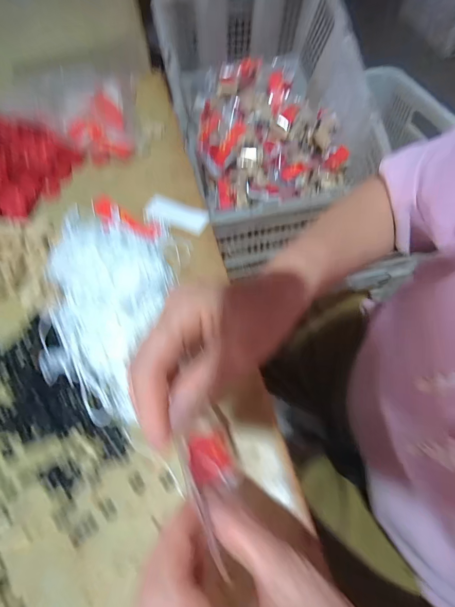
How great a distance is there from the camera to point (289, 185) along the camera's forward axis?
24.58 inches

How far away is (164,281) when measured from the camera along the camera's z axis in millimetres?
345

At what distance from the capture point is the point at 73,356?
29.0 centimetres

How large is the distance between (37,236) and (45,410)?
0.230 metres

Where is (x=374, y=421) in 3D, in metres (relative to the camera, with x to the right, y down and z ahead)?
(0.155, 0.124, 0.315)

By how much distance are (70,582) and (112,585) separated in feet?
0.111

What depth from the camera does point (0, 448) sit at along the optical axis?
0.280m

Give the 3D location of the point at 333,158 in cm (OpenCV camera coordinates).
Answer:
(22.3, -30.4, 62.8)

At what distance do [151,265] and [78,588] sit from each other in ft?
0.957

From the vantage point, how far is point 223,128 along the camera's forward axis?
61.6cm

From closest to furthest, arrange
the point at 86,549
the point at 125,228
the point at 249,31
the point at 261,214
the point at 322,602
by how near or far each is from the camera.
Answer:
1. the point at 322,602
2. the point at 86,549
3. the point at 125,228
4. the point at 261,214
5. the point at 249,31

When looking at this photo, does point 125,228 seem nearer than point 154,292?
No

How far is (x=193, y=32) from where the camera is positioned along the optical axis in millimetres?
649

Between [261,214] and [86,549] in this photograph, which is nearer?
[86,549]

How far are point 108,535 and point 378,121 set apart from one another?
27.82 inches

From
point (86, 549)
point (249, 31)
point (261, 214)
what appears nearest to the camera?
point (86, 549)

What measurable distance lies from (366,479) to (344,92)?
719 millimetres

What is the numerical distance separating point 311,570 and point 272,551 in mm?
21

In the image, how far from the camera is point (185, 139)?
50.9 cm

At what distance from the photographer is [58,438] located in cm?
27.9

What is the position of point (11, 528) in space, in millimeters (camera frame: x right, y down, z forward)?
(-179, 186, 248)

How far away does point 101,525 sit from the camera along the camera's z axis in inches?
9.77

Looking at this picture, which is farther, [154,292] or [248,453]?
[154,292]
